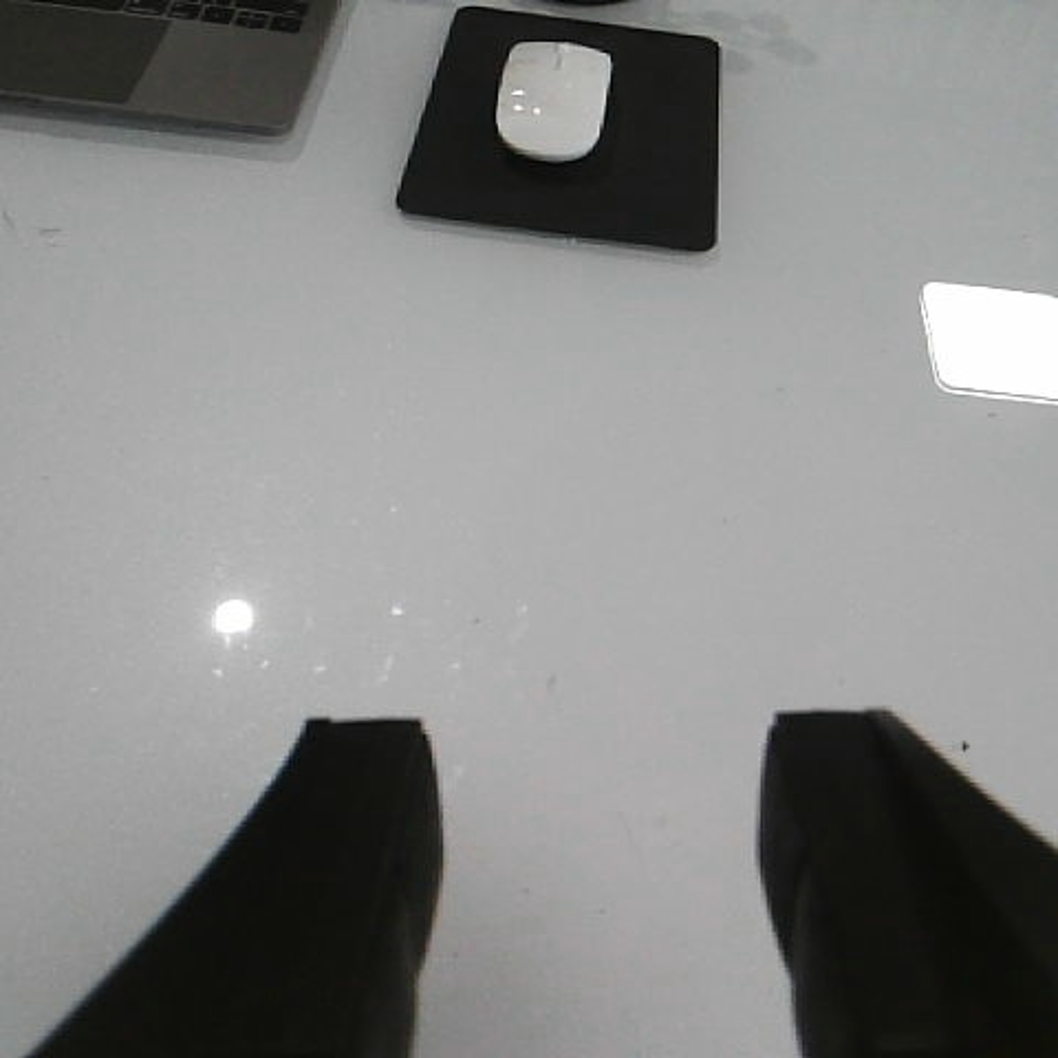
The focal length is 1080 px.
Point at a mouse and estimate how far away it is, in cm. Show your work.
Pixel: (554, 82)
Edges: (500, 92), (604, 109)
Size in pixels = sqrt((604 - 500)**2 + (109 - 92)**2) = 105 px
True size ~ 5.6 cm
Depth = focal length * true size / size in pixels = 1080 * 5.6 / 105 = 57.6 cm
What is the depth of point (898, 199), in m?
0.591
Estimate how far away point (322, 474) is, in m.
0.439
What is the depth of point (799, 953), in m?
0.097
